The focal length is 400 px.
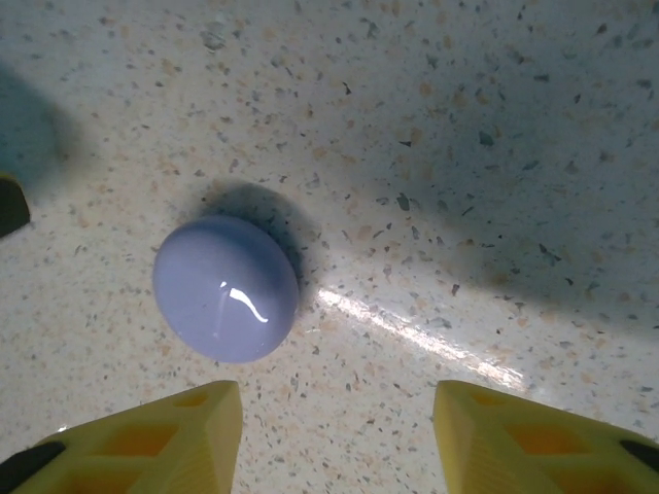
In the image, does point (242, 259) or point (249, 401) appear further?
point (249, 401)

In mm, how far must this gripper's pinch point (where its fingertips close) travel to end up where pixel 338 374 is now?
48

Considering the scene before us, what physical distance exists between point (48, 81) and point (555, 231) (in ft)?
0.558

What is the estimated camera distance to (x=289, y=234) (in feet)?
0.422

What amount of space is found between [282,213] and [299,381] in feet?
0.207

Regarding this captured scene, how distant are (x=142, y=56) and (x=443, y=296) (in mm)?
119

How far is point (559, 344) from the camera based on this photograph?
0.367 feet

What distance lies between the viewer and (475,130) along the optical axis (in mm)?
101

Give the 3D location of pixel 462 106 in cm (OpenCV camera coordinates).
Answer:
(3.3, -3.6, 10.1)

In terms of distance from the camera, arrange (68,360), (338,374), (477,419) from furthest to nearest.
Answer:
1. (68,360)
2. (338,374)
3. (477,419)

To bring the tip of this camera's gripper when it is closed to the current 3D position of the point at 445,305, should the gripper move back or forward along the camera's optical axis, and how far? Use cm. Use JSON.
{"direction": "forward", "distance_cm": 2.6}

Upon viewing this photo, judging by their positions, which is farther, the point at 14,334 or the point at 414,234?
the point at 14,334

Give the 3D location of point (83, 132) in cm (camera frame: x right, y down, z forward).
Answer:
(-8.8, -4.3, 14.3)

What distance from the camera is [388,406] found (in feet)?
0.453

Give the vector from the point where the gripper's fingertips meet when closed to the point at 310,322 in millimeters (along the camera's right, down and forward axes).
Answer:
(-8, -10, 44)

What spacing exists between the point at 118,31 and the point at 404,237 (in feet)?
0.359

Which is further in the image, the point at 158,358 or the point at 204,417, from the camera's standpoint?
the point at 158,358

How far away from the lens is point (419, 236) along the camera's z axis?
0.377ft

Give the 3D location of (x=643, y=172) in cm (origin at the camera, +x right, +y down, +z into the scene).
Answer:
(7.3, -1.8, 9.3)

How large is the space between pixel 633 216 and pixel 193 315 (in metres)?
0.124

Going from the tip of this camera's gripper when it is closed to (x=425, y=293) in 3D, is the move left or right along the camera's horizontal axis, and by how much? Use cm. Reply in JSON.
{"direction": "right", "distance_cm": 2.7}

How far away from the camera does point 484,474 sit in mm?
65

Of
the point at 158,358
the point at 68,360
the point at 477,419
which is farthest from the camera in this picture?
the point at 68,360

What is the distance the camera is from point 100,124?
0.456 ft

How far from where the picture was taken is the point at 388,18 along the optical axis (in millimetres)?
99

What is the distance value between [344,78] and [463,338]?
0.269 ft

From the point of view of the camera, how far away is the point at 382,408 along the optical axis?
0.456 ft
